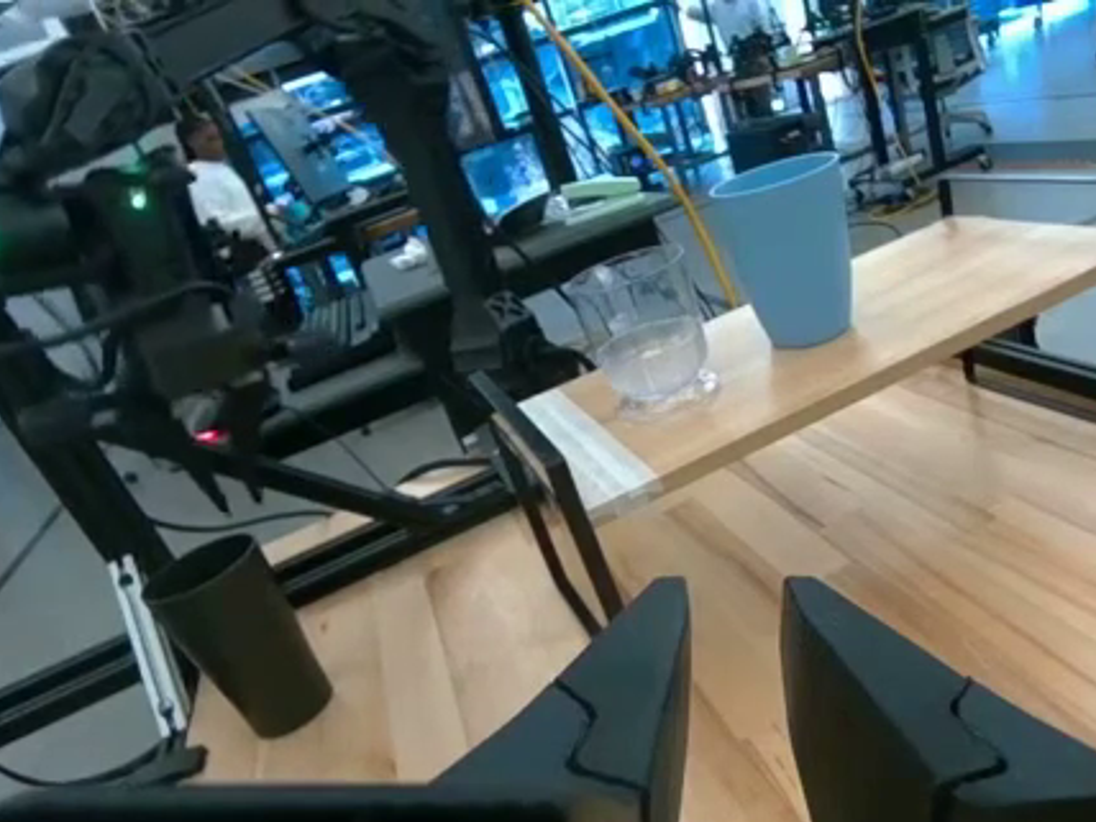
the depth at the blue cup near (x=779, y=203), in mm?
474 mm, roughly.
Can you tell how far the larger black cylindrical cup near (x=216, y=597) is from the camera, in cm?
That's 52.7 cm.
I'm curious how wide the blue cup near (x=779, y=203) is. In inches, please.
It's about 2.8 in across.
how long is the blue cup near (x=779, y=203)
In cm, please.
I'd say 11.7 cm.
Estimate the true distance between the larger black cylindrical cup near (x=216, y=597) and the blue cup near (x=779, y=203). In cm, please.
Best guess: 42.6 cm.
